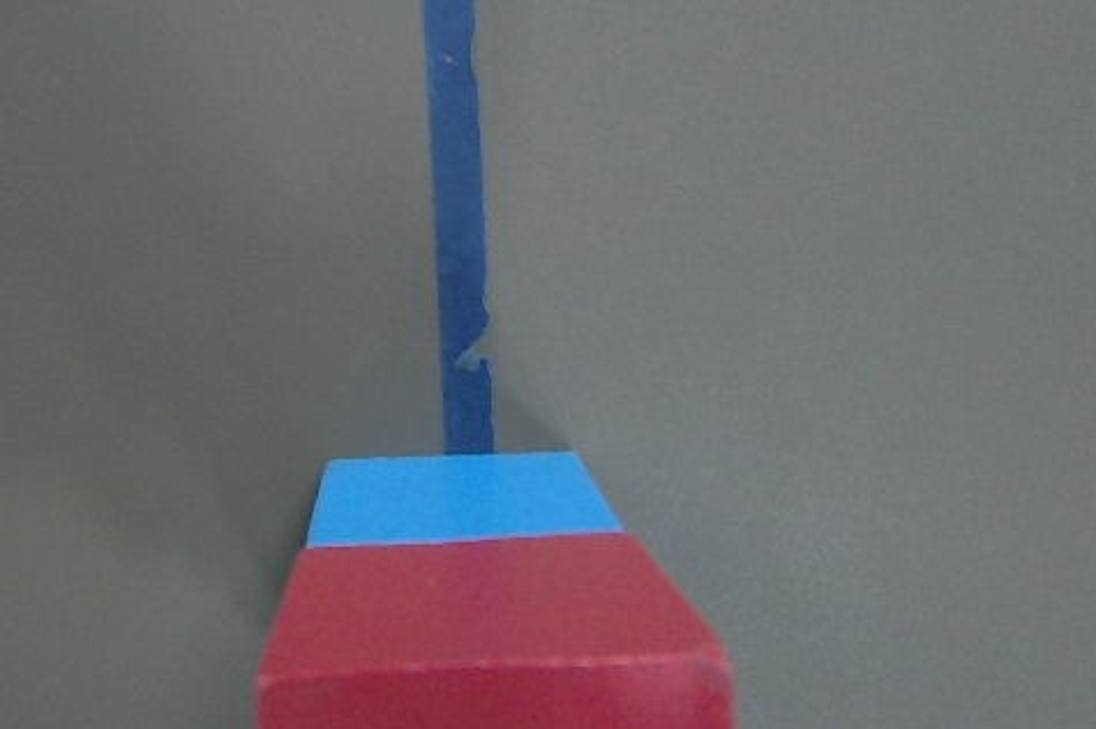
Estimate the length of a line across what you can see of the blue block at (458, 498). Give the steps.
Physical size ≈ 4.8 cm
Edge pixels: (318, 504), (601, 493)
Size in pixels = sqrt((601 - 318)^2 + (504 - 493)^2) = 283 px
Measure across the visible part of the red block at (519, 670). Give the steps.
Physical size ≈ 5.1 cm
Edge pixels: (261, 670), (730, 670)
Size in pixels = 730 - 261 = 469 px
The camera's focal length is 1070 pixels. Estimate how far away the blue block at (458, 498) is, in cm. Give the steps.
Depth = focal length * physical size / size in pixels = 1070 * 4.8 / 283 = 18.1 cm
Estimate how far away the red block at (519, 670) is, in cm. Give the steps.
Depth = focal length * physical size / size in pixels = 1070 * 5.1 / 469 = 11.6 cm
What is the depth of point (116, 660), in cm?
21.6
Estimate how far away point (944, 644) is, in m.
0.218
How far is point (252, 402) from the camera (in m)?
0.212
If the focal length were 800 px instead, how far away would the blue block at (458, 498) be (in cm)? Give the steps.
Depth = focal length * physical size / size in pixels = 800 * 4.8 / 283 = 13.6 cm
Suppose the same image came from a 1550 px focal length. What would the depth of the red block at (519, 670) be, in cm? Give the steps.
Depth = focal length * physical size / size in pixels = 1550 * 5.1 / 469 = 16.9 cm
